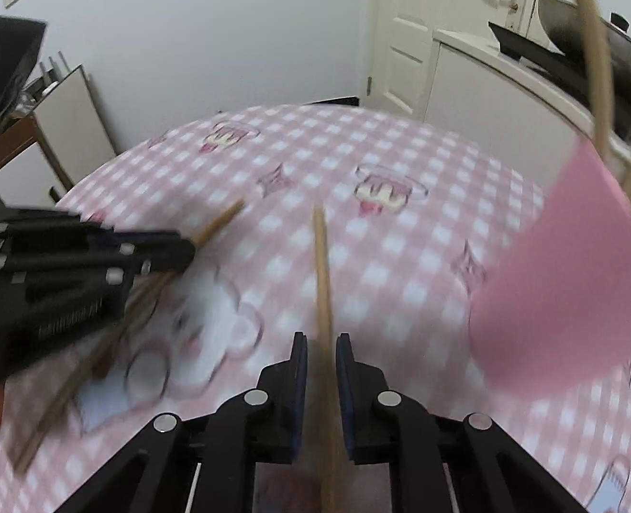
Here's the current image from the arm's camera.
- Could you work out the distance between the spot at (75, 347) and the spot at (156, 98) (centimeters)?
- I'd say 144.1 centimeters.
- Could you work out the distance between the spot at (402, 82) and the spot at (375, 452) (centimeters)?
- I'd say 145.2 centimeters.
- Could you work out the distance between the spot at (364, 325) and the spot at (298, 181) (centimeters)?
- I'd say 11.3 centimeters.
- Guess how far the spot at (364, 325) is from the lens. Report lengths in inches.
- The camera is 5.6 inches from the spot at (364, 325).
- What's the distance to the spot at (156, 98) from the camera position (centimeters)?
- I'd say 113.4 centimeters.
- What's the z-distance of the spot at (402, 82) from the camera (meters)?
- Approximately 1.164 meters.
